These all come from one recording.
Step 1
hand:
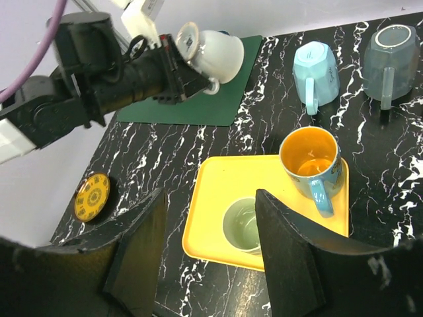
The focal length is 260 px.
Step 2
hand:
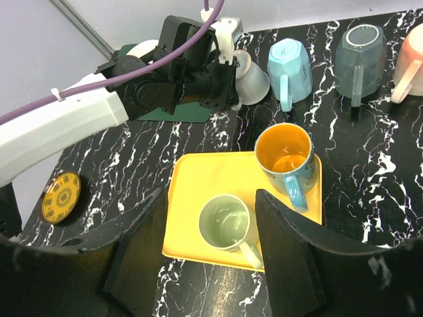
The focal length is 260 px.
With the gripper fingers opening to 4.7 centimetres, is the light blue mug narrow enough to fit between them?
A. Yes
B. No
B
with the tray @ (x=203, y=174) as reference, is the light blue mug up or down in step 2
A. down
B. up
B
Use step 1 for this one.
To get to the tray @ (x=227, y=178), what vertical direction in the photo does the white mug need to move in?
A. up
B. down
B
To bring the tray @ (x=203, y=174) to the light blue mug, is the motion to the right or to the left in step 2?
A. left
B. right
B
